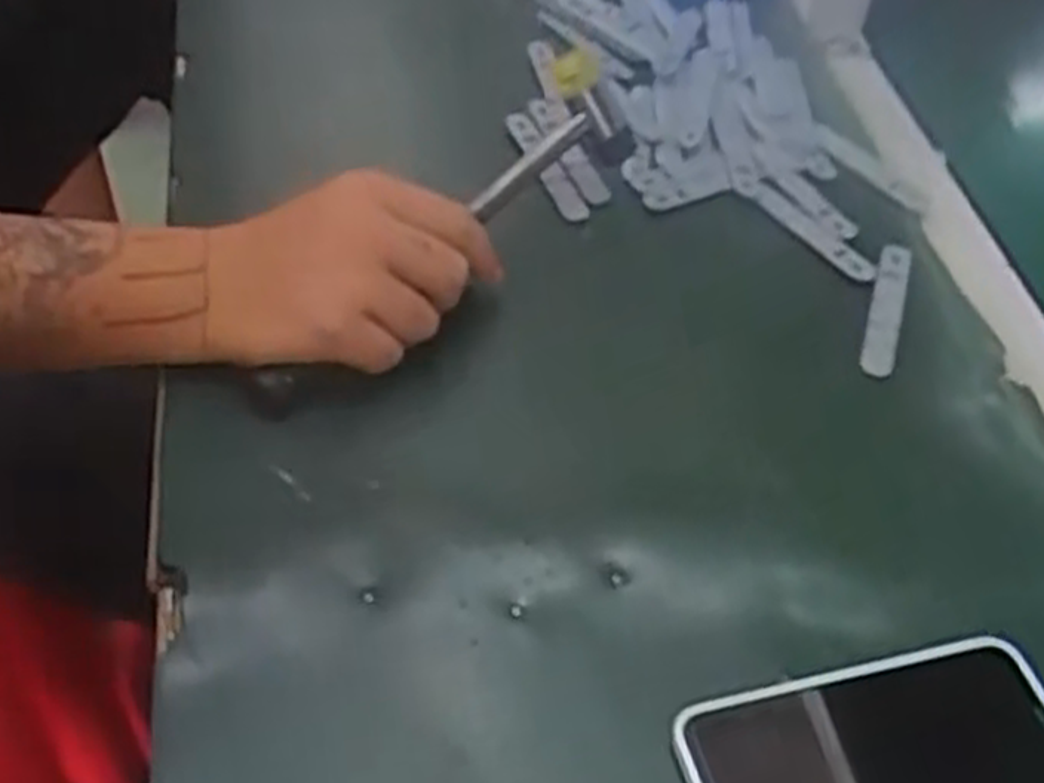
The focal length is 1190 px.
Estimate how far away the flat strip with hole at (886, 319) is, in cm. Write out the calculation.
Opposite edges: (897, 245), (874, 377)
Physical size ~ 6.8 cm
Size in pixels = sqrt((897 - 874)**2 + (377 - 245)**2) = 134 px
Distance = focal length * physical size / size in pixels = 1190 * 6.8 / 134 = 60.4 cm
